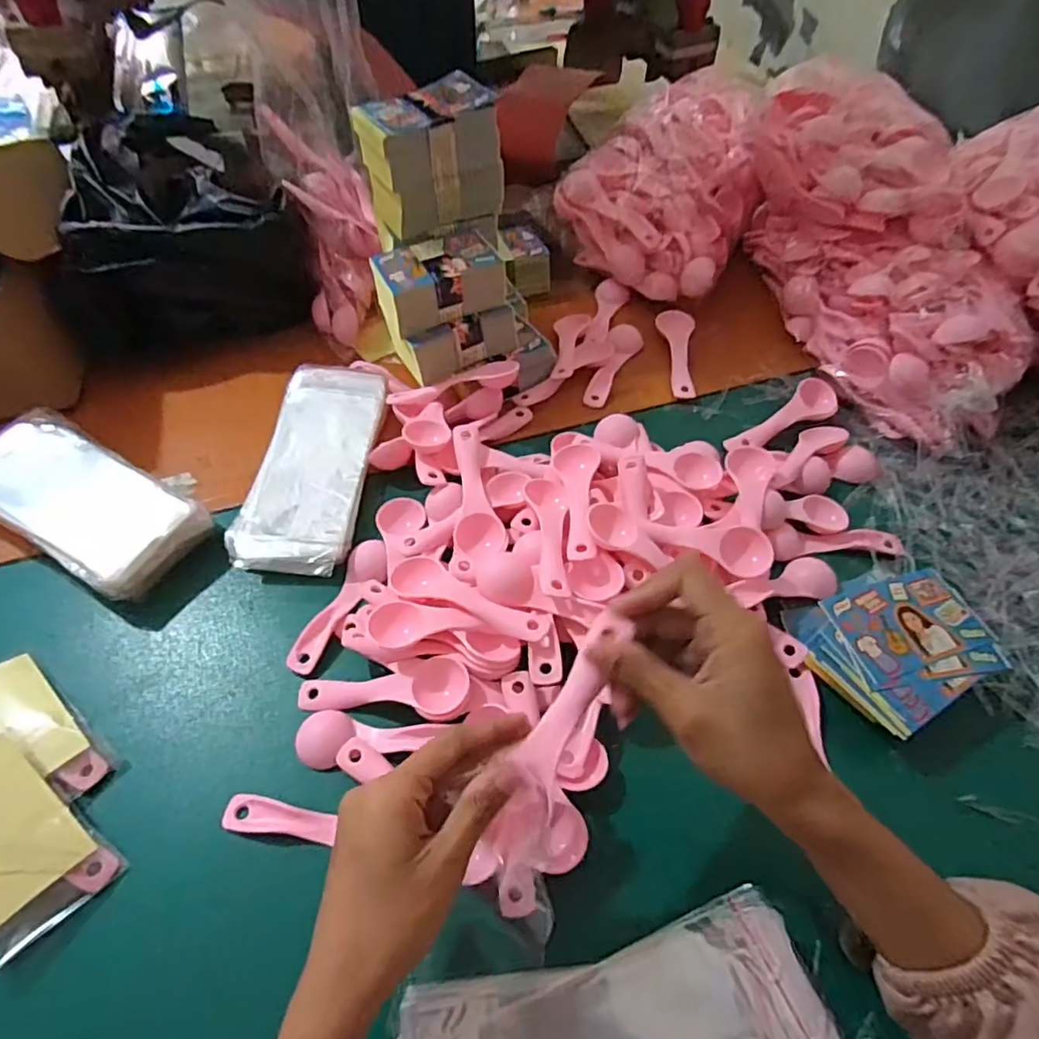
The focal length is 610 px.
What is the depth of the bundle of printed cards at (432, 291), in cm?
48.8
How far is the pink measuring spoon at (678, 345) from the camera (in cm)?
58.3
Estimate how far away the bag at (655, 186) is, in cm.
64.9
